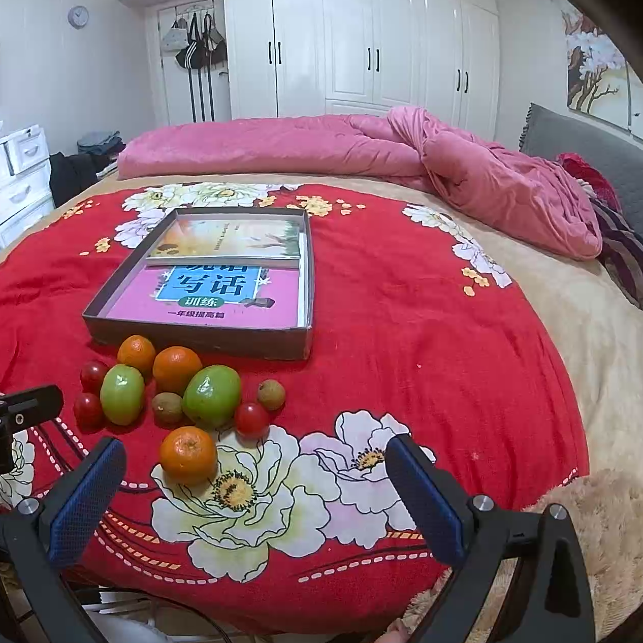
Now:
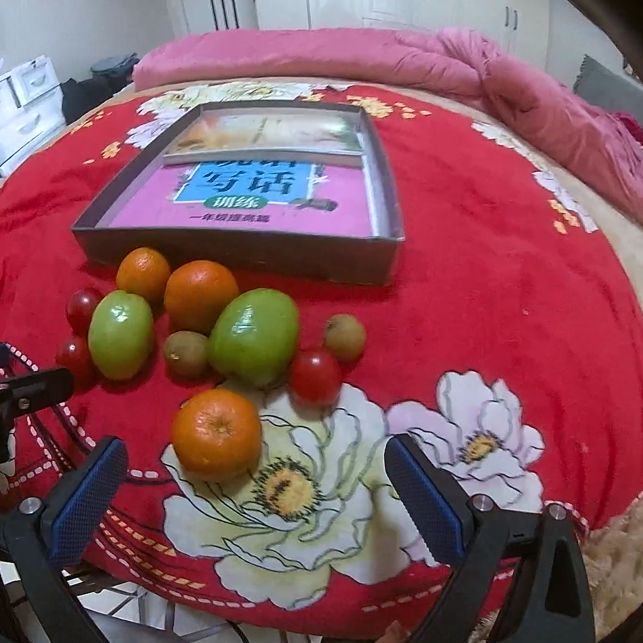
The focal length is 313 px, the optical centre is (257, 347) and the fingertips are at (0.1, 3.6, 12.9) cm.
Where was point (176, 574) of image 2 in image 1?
[159, 558]
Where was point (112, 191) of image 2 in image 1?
[109, 288]
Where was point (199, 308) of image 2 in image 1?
[176, 377]
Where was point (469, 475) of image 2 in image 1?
[362, 477]
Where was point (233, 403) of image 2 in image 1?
[198, 432]
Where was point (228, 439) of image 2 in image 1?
[195, 453]
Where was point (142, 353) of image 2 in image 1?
[138, 406]
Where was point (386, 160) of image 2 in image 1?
[312, 265]
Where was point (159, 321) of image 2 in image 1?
[148, 385]
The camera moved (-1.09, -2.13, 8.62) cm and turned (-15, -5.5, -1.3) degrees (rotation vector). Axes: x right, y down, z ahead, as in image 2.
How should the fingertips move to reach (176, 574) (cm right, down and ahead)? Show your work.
In image 1: (159, 558)
Lens distortion: significant, but it mostly cancels in the depth
Without the rotation = (159, 558) rotated by (15, 5.5, 1.3) degrees = (198, 450)
Shift in y = 450 - 574 = -124 px
Pixels from centre = 450 - 347 = 103 px
Depth = (focal length * move down - pixels from centre * move ahead) / shift = (313 * (-2.13) - 103 * 8.62) / (-124) = (-666.69 - 887.86) / (-124) = -1554.55 / (-124) = 12.5 cm
Right of the camera ~ -4.2 cm
Down from the camera ~ 11.6 cm
Offset = (right, down, depth) - fingertips = (-4.2, 11.6, 12.5) - (0.1, 3.6, 12.9) = (-4.3, 8.0, -0.4) cm
If I closed now, would that point be between the fingertips? no
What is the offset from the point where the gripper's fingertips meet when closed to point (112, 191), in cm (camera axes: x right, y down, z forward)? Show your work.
In image 1: (109, 288)
Lens distortion: too large to triangulate
Depth ~ 22.4 cm
Right of the camera ~ -12.5 cm
Down from the camera ~ -13.5 cm
Offset = (right, down, depth) - fingertips = (-12.5, -13.5, 22.4) - (0.1, 3.6, 12.9) = (-12.6, -17.1, 9.5) cm
If I closed now, would that point be between the fingertips? no
